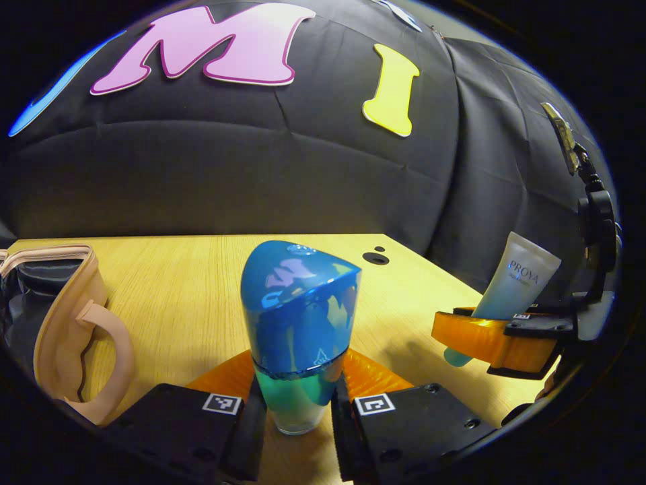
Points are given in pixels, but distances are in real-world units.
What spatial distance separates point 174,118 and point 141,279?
0.294 metres

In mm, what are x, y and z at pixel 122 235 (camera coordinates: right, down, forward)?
(-415, -20, 310)

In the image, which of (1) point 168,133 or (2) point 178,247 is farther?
(2) point 178,247

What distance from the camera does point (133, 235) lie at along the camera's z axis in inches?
12.79

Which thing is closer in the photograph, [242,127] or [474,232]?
[242,127]

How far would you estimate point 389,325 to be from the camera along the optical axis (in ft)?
0.830

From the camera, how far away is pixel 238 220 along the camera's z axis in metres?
0.410

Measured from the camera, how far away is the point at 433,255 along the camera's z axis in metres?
0.699

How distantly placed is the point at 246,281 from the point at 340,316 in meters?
0.036

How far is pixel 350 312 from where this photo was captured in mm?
78

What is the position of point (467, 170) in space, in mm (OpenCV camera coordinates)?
(476, -265, 558)

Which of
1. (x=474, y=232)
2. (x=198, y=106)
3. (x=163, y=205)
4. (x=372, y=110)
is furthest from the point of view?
(x=474, y=232)

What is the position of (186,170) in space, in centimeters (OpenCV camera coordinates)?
(-23.1, -14.2, 30.1)

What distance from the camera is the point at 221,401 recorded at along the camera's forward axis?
57 millimetres

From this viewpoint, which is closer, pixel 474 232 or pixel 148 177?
pixel 148 177

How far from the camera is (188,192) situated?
32.9 centimetres

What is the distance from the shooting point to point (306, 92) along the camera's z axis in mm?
302

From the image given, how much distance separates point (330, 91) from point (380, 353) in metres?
0.474

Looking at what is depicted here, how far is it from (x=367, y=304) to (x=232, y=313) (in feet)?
0.590

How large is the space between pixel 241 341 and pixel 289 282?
17.5 cm

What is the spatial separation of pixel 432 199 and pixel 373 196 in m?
0.231

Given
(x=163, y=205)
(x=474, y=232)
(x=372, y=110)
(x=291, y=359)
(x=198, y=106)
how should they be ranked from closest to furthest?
1. (x=291, y=359)
2. (x=198, y=106)
3. (x=163, y=205)
4. (x=372, y=110)
5. (x=474, y=232)

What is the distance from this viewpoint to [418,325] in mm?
257
